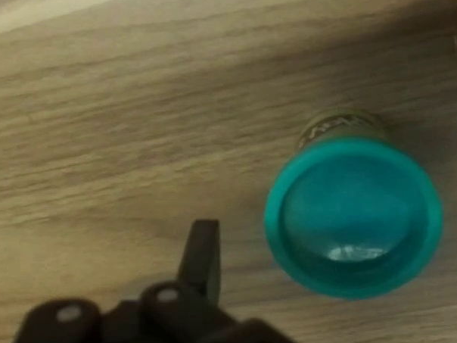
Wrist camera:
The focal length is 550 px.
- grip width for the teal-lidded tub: 2 in
